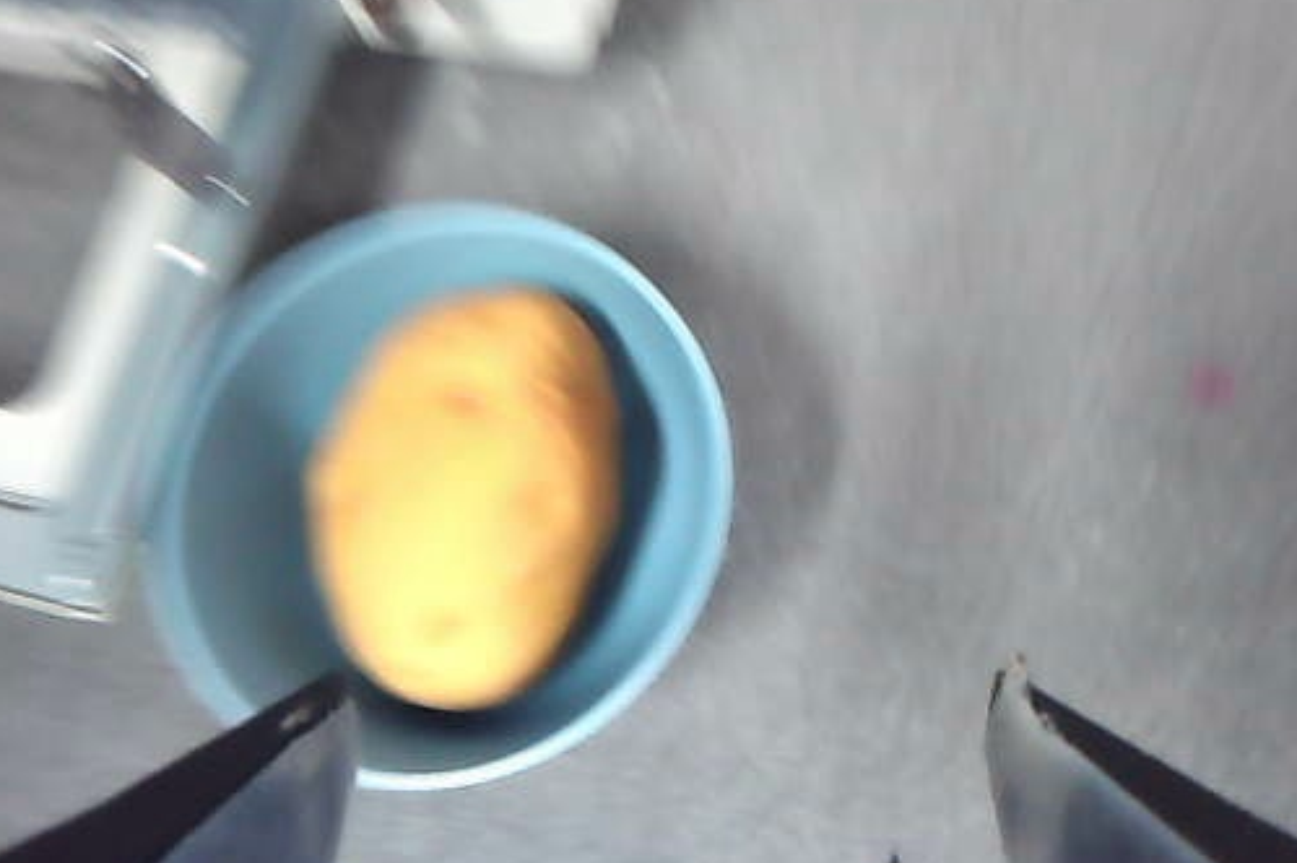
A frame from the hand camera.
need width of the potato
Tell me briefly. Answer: 0.067 m or so.
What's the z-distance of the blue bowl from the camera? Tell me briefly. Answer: Estimated at 0.259 m.
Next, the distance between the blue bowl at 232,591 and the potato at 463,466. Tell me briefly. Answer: Around 0.063 m.
